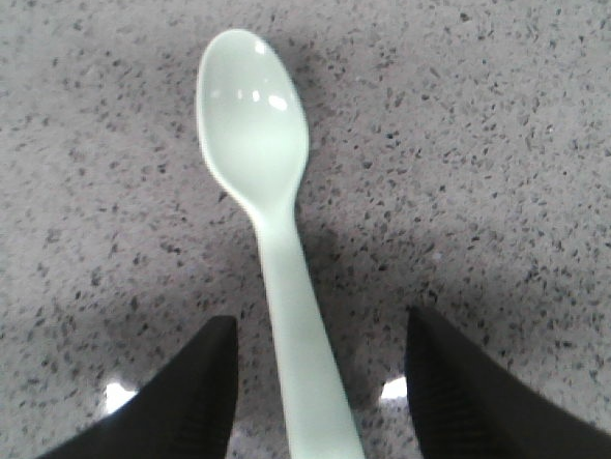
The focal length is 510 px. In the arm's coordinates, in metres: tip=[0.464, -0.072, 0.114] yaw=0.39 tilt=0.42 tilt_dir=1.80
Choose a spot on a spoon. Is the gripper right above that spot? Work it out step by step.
Spoon: pixel (250, 113)
Going straight down, the gripper lands at: (311, 322)
Offset right in the picture ≈ -0.019 m
Offset up in the picture ≈ 0.062 m
Picture right, in the arm's axes = (cos(yaw), sin(yaw)) = (cos(0.39), sin(0.39)) = (0.925, 0.380)
Picture up, in the arm's axes = (-sin(yaw), cos(yaw)) = (-0.380, 0.925)
Move = offset right × picture right + offset up × picture up = -0.019 × (0.925, 0.380) + 0.062 × (-0.380, 0.925) = (-0.041, 0.050) m
Target = tip + move = (0.464, -0.072) + (-0.041, 0.050) = (0.423, -0.022) m
Distance to move = √((-0.041)² + 0.050²) = 0.065 m
Lined up (within 0.02 m)? 0.065 ≥ 0.02, so no
